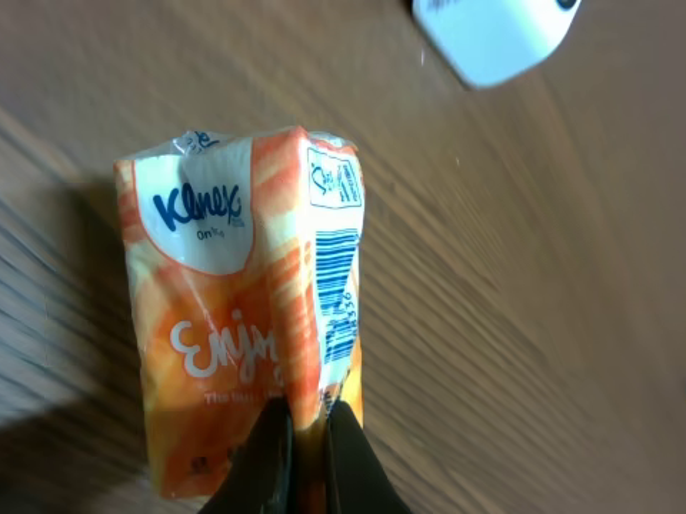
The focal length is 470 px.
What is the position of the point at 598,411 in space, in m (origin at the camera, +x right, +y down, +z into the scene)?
(0.222, 0.136, 0.417)

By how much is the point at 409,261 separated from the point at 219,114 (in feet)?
0.39

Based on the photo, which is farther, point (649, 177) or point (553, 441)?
point (649, 177)

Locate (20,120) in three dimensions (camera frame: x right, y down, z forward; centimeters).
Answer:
(-8.4, -3.6, 11.5)

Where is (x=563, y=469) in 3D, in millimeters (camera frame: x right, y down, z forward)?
(160, 154, 345)

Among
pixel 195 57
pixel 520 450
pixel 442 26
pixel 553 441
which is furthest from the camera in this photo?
pixel 553 441

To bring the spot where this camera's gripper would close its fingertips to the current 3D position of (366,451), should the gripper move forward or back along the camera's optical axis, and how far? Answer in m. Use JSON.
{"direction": "back", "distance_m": 0.024}

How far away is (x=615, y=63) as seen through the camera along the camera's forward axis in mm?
420

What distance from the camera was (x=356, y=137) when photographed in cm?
21.9

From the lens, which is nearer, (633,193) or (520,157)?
(520,157)

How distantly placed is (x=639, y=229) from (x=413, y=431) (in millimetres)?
468

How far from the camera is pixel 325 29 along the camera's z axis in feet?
0.70

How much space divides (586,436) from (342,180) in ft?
1.27

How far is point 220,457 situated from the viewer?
0.333 feet

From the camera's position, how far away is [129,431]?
4.92 inches

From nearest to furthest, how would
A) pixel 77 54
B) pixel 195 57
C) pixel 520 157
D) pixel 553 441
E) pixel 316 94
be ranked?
pixel 77 54
pixel 195 57
pixel 316 94
pixel 553 441
pixel 520 157

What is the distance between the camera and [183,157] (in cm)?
9.4

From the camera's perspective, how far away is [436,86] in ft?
0.93

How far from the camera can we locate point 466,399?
260 millimetres

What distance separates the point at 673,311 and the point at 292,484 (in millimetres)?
714

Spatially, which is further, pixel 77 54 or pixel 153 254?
pixel 77 54

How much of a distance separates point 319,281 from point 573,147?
469mm

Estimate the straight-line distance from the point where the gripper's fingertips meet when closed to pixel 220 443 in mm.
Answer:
23

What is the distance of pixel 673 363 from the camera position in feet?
2.27

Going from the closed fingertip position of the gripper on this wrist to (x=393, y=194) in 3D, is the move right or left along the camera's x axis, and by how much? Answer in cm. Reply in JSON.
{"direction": "right", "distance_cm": 3.1}

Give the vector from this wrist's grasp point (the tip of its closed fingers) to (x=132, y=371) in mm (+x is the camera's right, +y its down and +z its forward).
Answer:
(-54, -2, 33)
